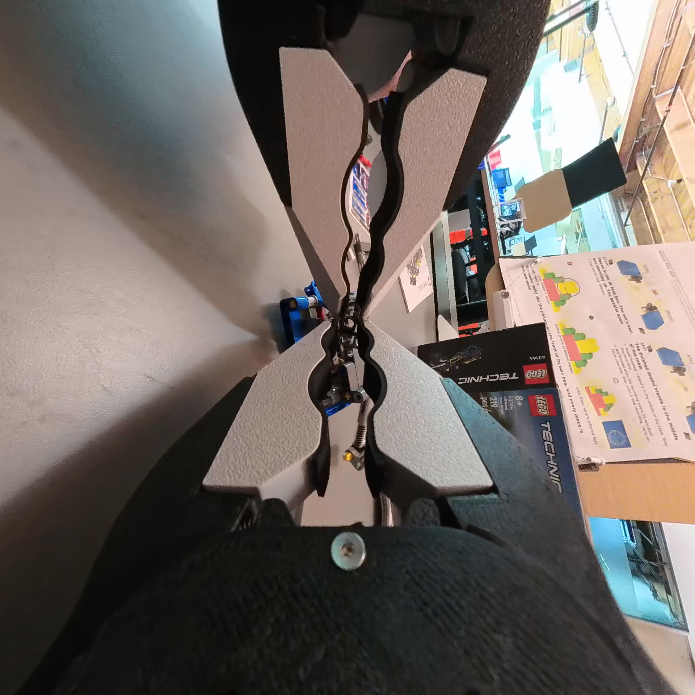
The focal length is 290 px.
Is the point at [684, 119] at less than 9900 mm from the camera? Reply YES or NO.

YES

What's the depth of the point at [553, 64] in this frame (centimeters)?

437.3 cm

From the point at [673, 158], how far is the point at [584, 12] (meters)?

3.100 m

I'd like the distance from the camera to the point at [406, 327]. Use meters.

0.358 m

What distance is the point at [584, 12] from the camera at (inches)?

117.8 in

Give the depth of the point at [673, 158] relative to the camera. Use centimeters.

453.6 cm

